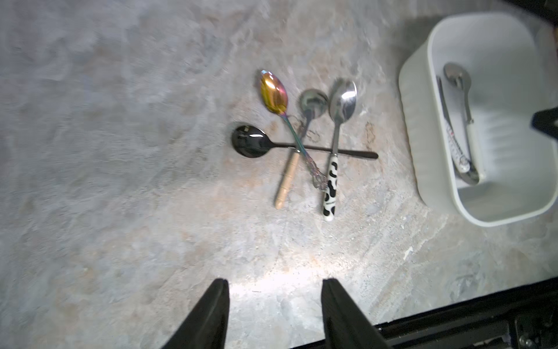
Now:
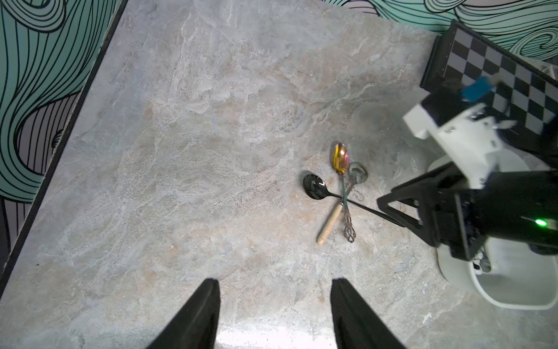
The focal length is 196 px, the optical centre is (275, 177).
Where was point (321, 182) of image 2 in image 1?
[255, 133]
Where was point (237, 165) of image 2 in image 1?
[138, 141]
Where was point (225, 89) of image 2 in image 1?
[86, 29]
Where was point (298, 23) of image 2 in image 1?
out of view
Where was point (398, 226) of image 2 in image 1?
[367, 160]
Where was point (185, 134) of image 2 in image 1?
[48, 118]
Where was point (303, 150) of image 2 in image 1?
[227, 94]
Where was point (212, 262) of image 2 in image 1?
[143, 271]
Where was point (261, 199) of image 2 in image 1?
[185, 177]
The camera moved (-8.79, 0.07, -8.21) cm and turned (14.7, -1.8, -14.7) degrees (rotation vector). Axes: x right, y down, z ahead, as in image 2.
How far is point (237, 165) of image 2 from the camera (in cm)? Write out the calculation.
In image 1: (138, 141)
Lens distortion: small
Without the rotation = (138, 141) rotated by (-14.7, 1.8, 14.7) degrees = (158, 160)
Parallax in x = 158 - 237 = -79 px
Pixels from centre = 158 - 275 = -117 px
Depth = (focal length * move right - pixels from centre * move ahead) / parallax = (196 * (-8.79) - (-117) * (-8.21)) / (-79) = (-1722.84 - 960.57) / (-79) = -2683.41 / (-79) = 34.0 cm
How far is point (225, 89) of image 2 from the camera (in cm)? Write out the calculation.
In image 1: (86, 29)
Lens distortion: small, but non-square pixels can throw off triangulation
Depth by eye: about 37.4 cm
